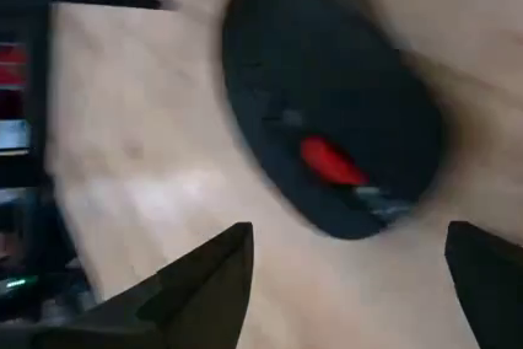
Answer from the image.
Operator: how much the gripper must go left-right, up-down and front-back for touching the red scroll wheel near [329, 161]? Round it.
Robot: left 0.01 metres, then up 0.02 metres, then forward 0.01 metres
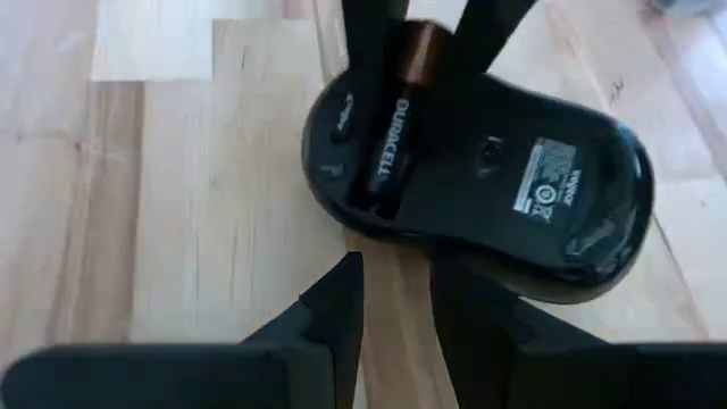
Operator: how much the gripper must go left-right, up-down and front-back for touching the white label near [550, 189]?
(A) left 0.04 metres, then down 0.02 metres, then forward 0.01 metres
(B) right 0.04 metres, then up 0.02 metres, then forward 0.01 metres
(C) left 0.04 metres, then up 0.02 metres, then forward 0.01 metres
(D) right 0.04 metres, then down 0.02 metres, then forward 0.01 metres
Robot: B
